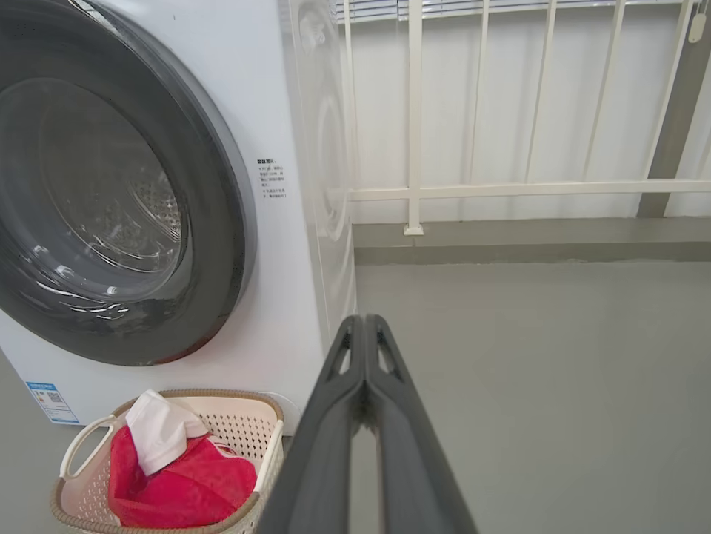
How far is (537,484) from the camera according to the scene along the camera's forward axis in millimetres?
546

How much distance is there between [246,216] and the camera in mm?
434

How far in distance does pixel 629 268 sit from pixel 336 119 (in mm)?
1083

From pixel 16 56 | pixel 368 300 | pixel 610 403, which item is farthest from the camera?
pixel 368 300

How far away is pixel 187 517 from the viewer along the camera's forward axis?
1.501 feet

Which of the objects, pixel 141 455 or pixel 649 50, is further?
pixel 649 50

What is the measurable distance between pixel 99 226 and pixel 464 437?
696mm

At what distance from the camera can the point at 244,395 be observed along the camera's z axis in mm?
573

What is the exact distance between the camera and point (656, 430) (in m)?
0.612

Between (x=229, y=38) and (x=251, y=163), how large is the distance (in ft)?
0.431

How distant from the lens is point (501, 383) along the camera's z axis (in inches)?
29.38

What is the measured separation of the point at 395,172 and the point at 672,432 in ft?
3.475

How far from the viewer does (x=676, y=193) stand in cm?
130.5

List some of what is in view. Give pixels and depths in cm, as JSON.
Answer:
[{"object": "white railing", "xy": [544, 190], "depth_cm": 129.5}, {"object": "low kerb", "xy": [544, 245], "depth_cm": 127.0}]

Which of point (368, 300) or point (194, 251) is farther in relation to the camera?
point (368, 300)

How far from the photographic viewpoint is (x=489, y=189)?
129.8 cm

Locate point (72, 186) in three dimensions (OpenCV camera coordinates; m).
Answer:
(-0.426, -0.121, 0.524)

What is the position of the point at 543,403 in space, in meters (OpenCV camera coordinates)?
(0.357, 0.260, 0.691)
